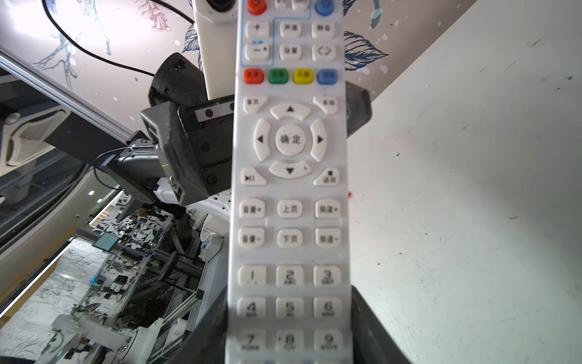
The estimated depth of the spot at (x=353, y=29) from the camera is 54.9 centimetres.
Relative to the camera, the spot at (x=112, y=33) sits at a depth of 53.3 centimetres.
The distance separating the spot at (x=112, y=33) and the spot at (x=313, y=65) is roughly 72.1 centimetres.
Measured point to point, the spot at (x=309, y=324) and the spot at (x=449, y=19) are 76.9 centimetres apart.
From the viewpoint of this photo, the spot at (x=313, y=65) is 8.8 centimetres away.
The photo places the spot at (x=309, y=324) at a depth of 7.5 centimetres.
